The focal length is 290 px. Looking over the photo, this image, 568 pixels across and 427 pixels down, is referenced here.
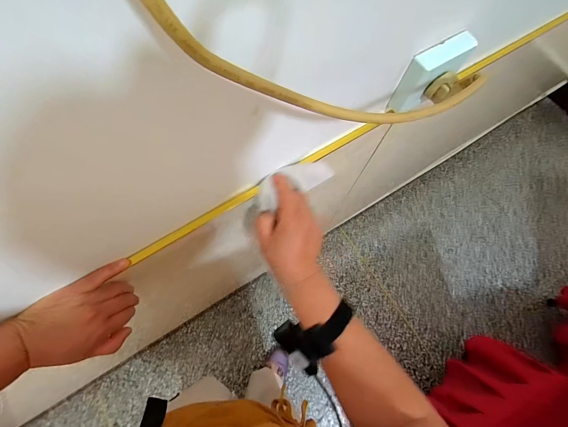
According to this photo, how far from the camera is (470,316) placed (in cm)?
127.5

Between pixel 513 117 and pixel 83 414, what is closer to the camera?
pixel 83 414

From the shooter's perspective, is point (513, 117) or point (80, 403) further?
point (513, 117)

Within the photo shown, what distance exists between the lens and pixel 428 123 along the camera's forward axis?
1.394 metres

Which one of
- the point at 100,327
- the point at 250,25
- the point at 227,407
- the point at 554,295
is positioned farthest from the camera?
the point at 554,295

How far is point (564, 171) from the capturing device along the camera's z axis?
4.601 feet

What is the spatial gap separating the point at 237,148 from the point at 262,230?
0.386 ft

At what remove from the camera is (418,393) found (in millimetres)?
308

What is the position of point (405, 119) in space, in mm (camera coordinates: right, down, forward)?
(103, -79, 245)

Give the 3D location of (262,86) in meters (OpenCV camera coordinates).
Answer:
(-0.013, -0.077, 0.176)

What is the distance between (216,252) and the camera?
4.178ft

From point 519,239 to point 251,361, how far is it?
1339 millimetres

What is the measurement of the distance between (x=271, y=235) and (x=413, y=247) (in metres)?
1.171

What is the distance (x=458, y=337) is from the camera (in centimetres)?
123.5

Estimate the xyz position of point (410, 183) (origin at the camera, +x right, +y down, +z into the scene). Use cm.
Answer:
(61.2, -14.3, 140.7)

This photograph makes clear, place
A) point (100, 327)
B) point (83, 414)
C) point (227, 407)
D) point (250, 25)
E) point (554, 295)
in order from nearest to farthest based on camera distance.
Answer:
1. point (250, 25)
2. point (100, 327)
3. point (227, 407)
4. point (83, 414)
5. point (554, 295)

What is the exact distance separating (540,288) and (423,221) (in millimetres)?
576

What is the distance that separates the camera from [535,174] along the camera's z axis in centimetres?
144.5

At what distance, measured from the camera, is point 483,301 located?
1.291 m

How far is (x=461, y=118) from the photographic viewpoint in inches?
53.55

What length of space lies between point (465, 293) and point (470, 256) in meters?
0.170

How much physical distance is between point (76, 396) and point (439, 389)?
4.584 ft

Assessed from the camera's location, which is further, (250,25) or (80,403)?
(80,403)
